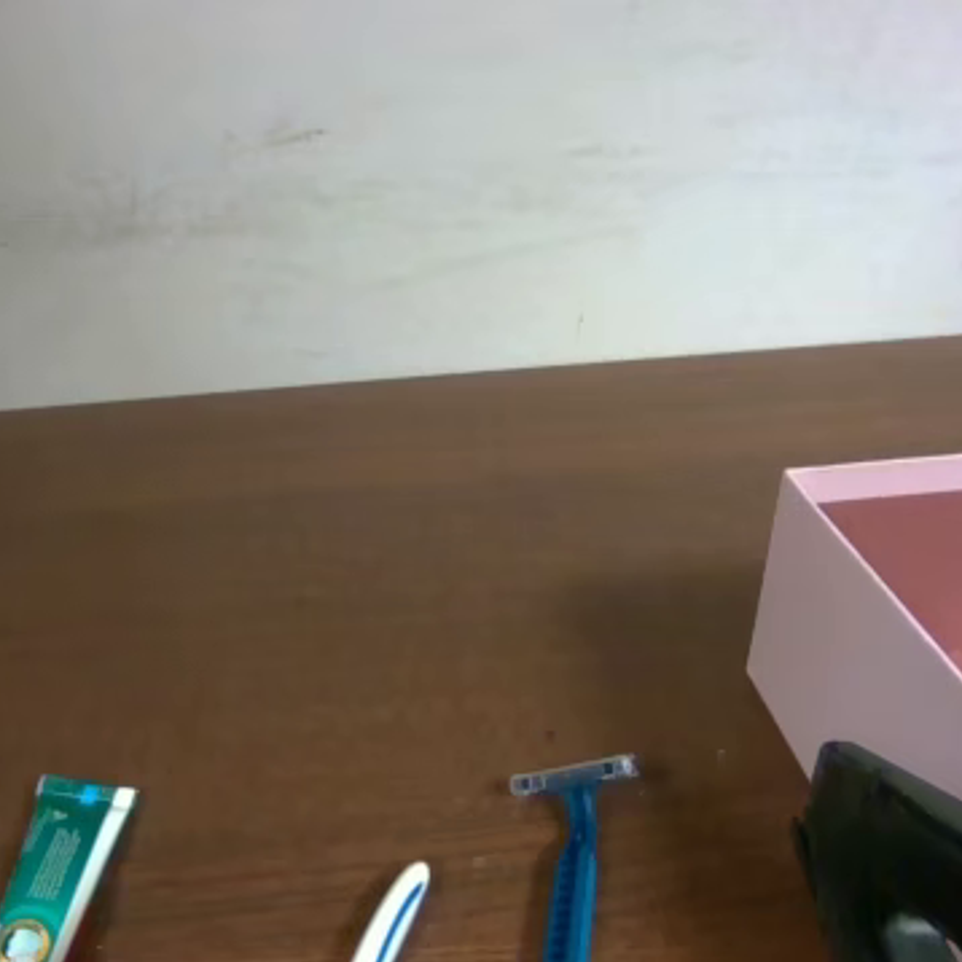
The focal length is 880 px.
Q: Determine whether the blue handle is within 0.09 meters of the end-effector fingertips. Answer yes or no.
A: No
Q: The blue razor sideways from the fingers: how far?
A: Maybe 0.063 meters right.
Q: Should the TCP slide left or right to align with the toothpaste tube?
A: The toothpaste tube? left.
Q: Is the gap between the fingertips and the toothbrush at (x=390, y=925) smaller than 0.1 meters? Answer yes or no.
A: No
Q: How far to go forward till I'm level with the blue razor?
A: Close to 0.149 meters.
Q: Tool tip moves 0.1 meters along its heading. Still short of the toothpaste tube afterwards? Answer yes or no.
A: Yes
